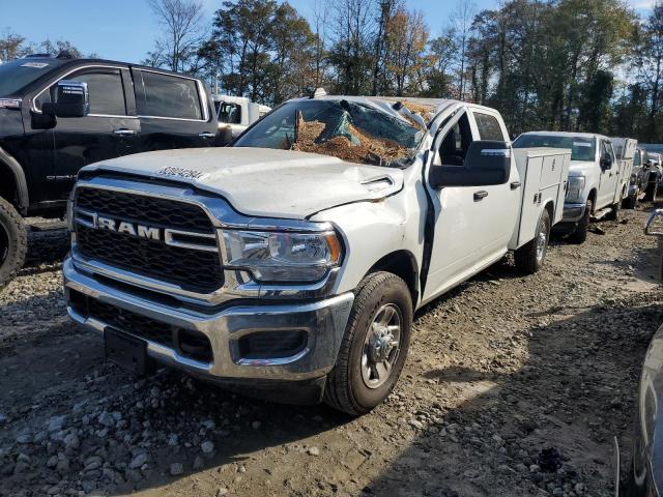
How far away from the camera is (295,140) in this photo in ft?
13.2

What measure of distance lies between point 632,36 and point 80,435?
186 ft

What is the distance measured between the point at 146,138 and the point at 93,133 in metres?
0.63

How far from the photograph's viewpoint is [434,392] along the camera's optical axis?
3480 mm

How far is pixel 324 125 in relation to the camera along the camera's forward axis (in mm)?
4059

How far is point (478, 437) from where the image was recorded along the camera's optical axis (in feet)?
9.82

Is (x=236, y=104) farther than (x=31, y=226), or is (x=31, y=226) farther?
(x=236, y=104)

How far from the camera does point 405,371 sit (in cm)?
377

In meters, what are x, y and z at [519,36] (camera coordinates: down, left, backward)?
(-19.00, -16.86, -47.81)

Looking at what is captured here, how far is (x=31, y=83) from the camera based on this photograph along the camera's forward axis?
17.8ft

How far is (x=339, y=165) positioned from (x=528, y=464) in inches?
79.0

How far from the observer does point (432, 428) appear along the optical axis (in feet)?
10.1

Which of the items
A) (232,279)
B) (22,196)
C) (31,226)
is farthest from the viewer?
(31,226)

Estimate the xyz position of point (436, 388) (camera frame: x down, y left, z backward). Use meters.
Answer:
(0.93, -0.70, -3.54)

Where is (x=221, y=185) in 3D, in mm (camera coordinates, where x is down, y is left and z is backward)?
(-300, 527, -2549)

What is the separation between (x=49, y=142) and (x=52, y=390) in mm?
3083

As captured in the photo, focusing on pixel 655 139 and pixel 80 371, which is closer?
pixel 80 371

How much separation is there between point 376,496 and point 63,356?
2.48 m

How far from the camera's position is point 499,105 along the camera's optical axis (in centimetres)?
4572

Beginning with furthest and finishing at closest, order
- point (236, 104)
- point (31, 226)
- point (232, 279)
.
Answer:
1. point (236, 104)
2. point (31, 226)
3. point (232, 279)

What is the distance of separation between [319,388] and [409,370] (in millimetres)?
1318

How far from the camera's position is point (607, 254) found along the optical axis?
8.45 meters

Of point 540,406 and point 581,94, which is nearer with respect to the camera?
point 540,406
